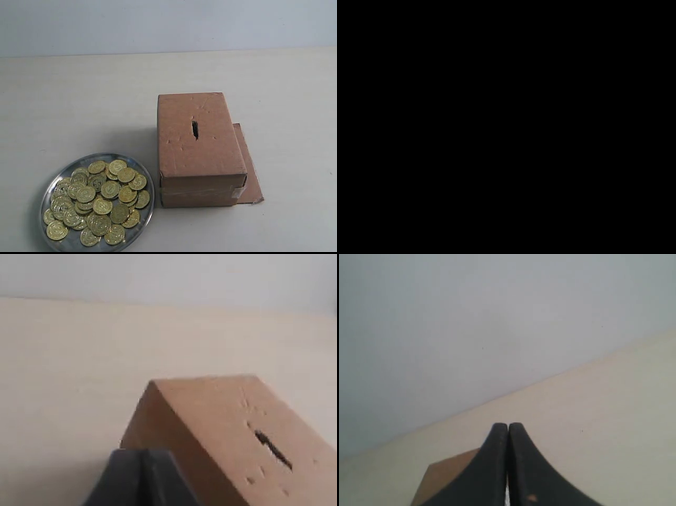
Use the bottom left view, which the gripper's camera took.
Lateral offset direction of the box @ (299,483) relative to the TCP: left or right?
A: right B: left
=> A
Given the gripper's current pointing direction, how far ahead of the fingertips is the box @ (299,483)?
A: 8.9 in B: 4.3 in
=> A
